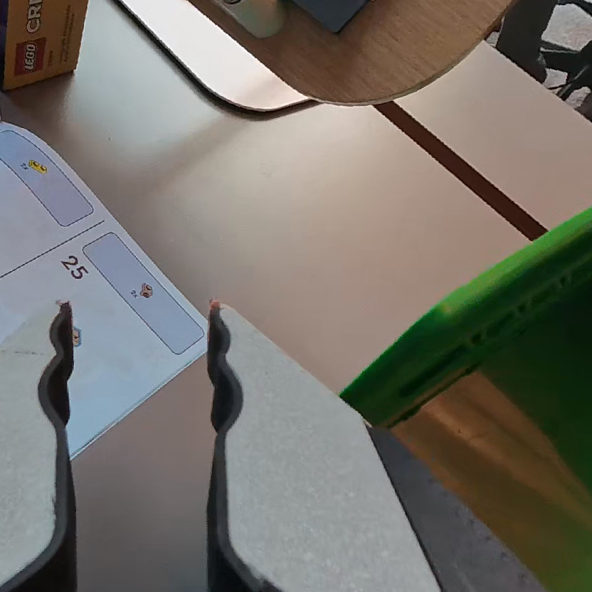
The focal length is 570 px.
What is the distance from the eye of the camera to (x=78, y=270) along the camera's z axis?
0.655 feet

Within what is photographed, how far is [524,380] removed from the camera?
0.915 ft

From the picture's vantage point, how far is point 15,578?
58 mm

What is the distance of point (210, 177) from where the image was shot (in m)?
0.270

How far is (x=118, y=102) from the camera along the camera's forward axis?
0.273m

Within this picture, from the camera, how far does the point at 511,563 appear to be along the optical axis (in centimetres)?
7.8

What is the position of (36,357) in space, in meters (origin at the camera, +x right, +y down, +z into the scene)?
(-0.050, 0.012, 0.101)

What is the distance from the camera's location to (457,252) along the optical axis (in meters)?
0.322

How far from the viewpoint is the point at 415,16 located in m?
0.233

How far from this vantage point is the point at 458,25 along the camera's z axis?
0.758 feet
